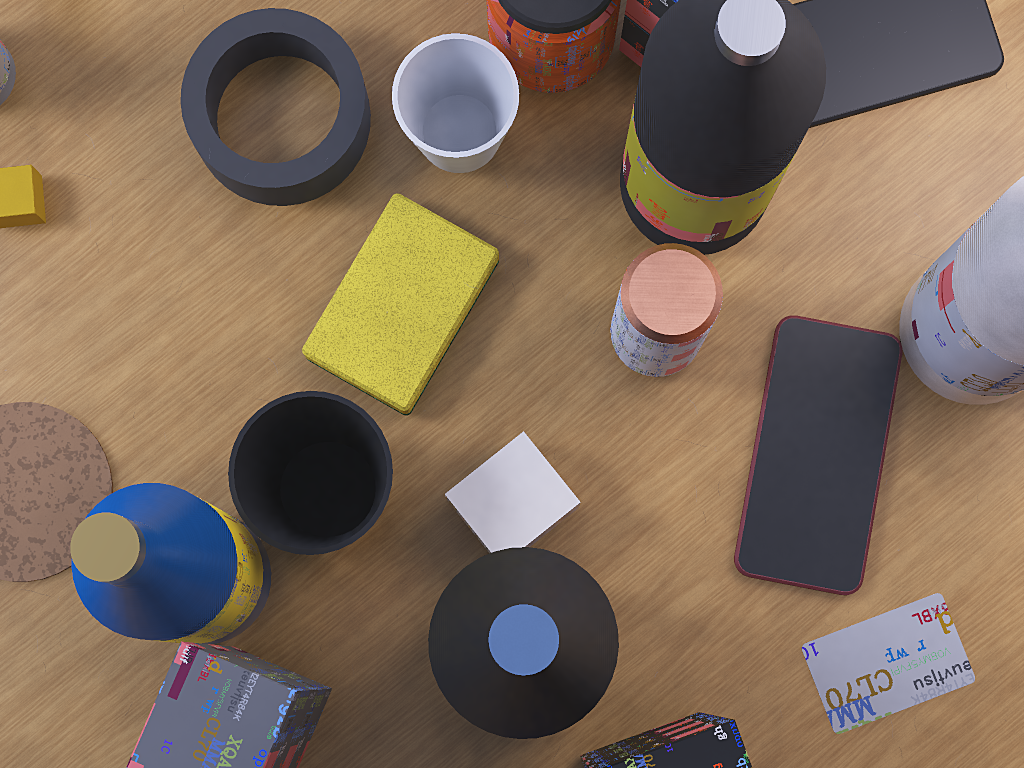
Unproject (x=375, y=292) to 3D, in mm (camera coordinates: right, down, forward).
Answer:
(-77, -52, 1235)

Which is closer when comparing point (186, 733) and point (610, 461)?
point (186, 733)

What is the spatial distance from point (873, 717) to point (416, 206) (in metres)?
0.39

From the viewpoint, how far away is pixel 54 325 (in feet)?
4.13

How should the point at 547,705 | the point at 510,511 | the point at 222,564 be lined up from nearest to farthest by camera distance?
the point at 547,705, the point at 222,564, the point at 510,511

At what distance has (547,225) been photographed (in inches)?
49.83

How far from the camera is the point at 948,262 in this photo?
1.12 meters

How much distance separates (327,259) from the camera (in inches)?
49.74

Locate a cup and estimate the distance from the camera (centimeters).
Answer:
[310,472], 124.3 centimeters

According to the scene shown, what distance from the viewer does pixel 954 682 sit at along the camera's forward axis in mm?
1229

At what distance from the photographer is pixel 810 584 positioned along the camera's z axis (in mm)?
1229

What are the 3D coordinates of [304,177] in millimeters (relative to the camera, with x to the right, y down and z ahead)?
(-116, -116, 1221)

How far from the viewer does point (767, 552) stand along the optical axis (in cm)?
123.2

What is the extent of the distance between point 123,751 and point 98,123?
1.193ft

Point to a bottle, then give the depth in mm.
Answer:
[169, 567], 1008 mm

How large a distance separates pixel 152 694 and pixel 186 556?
23.6cm

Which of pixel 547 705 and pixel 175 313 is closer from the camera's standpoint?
pixel 547 705

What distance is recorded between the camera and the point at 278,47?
1262 mm

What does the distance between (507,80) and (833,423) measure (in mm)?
269
